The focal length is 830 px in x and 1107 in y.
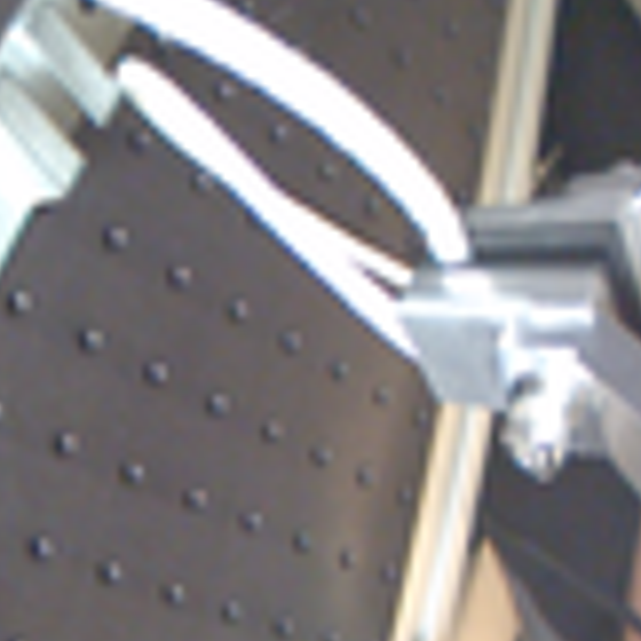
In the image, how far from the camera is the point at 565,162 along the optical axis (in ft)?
3.009

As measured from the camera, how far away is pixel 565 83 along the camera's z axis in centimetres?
90.3

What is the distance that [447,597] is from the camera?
1.209ft

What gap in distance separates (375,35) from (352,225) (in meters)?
0.058

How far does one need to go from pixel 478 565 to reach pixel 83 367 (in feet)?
2.860

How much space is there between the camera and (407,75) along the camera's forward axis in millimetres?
331

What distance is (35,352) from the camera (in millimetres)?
231

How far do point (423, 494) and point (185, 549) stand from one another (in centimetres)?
11.6

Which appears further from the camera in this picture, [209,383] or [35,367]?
[209,383]

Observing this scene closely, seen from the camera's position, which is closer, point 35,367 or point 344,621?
point 35,367

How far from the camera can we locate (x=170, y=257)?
0.854 feet

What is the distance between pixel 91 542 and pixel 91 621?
1.9 centimetres

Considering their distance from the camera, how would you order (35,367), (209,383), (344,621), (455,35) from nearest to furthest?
1. (35,367)
2. (209,383)
3. (344,621)
4. (455,35)

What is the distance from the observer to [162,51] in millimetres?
256

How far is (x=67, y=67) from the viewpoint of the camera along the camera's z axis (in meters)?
0.208

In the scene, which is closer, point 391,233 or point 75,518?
point 75,518

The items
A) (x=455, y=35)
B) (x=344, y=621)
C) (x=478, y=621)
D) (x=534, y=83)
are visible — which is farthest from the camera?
(x=478, y=621)

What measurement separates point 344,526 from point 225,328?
0.263ft

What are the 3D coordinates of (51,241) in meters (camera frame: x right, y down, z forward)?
(-0.079, -0.017, 0.234)

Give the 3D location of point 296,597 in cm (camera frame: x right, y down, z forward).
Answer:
(-0.8, 7.6, 29.9)

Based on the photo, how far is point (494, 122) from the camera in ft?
1.232

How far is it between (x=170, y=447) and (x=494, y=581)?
2.897 ft

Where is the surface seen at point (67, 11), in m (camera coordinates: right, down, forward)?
(-0.075, -0.069, 0.232)
